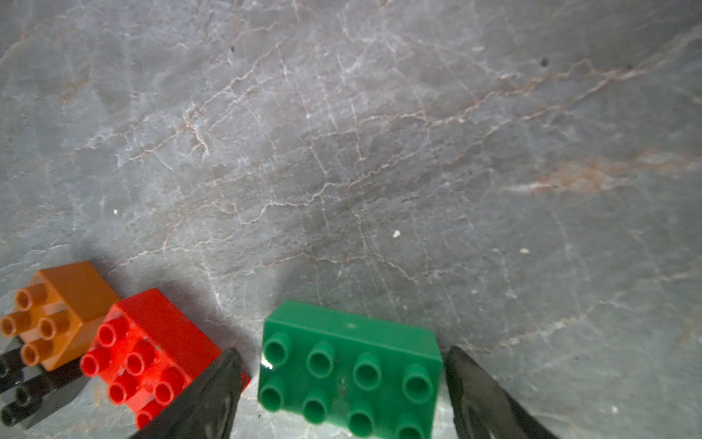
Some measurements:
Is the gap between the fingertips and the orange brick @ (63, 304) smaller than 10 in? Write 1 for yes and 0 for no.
1

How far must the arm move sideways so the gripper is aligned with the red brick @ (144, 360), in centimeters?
It's 8.1 cm left.

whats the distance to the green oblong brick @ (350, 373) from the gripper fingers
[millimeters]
The green oblong brick @ (350, 373) is 12 mm away.

